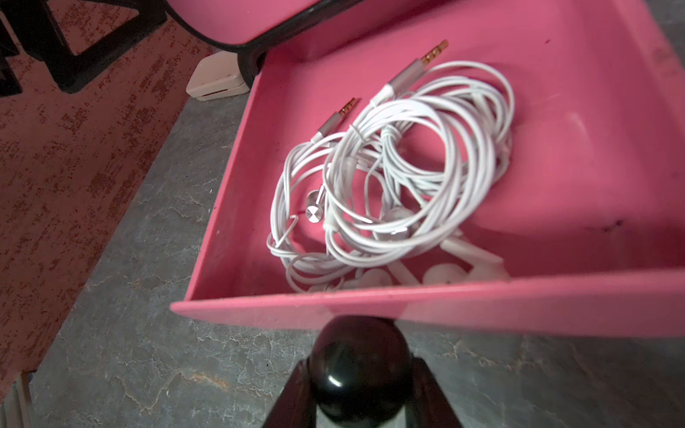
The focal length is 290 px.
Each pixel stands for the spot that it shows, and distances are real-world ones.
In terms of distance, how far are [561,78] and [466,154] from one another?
0.151 feet

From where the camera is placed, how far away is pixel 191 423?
0.833 feet

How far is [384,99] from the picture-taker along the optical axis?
11.7 cm

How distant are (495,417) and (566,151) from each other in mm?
125

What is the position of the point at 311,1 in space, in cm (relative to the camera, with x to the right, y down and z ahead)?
(-1.4, -8.9, 13.1)

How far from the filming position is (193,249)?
1.173ft

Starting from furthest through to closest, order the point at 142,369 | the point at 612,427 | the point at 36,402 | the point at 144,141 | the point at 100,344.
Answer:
the point at 144,141 > the point at 36,402 > the point at 100,344 > the point at 142,369 > the point at 612,427

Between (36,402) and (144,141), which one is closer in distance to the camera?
(36,402)

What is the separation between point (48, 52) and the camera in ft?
0.589

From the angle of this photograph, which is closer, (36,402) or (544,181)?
(544,181)

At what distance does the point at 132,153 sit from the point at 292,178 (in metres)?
0.579

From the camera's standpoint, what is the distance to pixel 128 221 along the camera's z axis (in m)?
0.499

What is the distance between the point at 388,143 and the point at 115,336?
17.12 inches

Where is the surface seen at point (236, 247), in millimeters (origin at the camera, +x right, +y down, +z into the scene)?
(-51, 15, 144)

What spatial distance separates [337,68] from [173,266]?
31.6 cm

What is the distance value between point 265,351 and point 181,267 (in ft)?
0.597

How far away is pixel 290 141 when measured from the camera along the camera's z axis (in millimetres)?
170

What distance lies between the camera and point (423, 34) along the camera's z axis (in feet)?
0.454

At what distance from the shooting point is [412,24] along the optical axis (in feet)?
0.475

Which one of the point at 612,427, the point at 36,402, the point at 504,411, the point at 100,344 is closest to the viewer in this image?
the point at 612,427

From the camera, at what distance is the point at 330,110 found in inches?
6.43

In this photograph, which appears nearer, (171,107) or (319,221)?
(319,221)

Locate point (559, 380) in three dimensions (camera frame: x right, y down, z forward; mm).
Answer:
(104, 74, 134)
